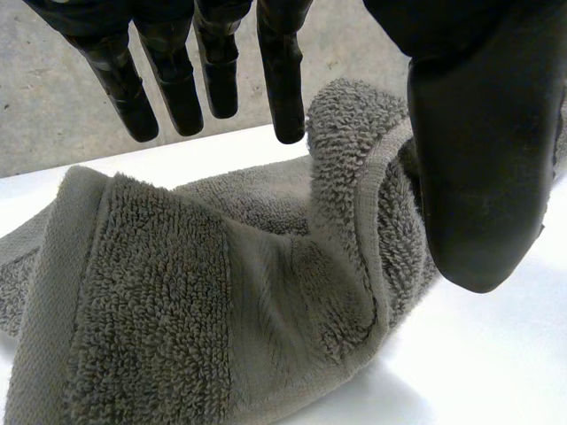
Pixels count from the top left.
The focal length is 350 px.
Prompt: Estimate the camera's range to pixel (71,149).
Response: around 56.3 cm

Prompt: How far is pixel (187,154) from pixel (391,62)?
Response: around 63.2 cm

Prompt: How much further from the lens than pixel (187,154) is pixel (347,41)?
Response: around 25.0 cm

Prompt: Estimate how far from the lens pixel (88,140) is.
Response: around 57.2 cm

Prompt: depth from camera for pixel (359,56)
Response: around 84.0 cm

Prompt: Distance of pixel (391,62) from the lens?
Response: around 90.4 cm

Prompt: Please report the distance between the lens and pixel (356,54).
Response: around 83.3 cm

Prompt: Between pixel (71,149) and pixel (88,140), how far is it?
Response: around 2.9 cm

